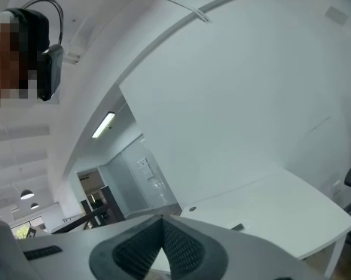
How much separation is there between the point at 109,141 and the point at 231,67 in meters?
4.478

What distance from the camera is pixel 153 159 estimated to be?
11.922 ft

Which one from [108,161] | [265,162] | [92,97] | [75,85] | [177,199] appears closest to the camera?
[265,162]

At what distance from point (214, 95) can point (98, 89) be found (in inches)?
54.46

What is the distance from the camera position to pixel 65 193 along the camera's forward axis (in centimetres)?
318.6

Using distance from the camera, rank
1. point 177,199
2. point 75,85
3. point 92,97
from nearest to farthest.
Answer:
point 177,199 → point 92,97 → point 75,85

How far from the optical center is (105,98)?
1.246 m

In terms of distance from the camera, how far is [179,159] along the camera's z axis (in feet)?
3.076

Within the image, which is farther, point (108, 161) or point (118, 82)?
point (108, 161)

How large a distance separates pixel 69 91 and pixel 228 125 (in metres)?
2.781

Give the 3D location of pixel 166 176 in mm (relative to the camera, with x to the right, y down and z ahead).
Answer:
(-75, 328, 984)

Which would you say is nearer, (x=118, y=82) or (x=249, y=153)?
(x=249, y=153)

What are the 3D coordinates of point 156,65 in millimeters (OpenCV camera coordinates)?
(-162, -704, 985)

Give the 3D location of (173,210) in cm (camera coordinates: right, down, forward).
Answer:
(-2.1, 219.4, 313.9)

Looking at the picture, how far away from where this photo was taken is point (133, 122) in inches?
140.71

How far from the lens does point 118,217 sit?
4.686 feet

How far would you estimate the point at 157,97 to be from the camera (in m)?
0.993

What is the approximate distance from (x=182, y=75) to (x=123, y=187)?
15.729 ft

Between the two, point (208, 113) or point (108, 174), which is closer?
point (208, 113)

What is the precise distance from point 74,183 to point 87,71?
3879mm

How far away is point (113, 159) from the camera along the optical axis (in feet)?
14.168

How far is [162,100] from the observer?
976 millimetres

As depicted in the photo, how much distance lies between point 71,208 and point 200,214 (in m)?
5.859
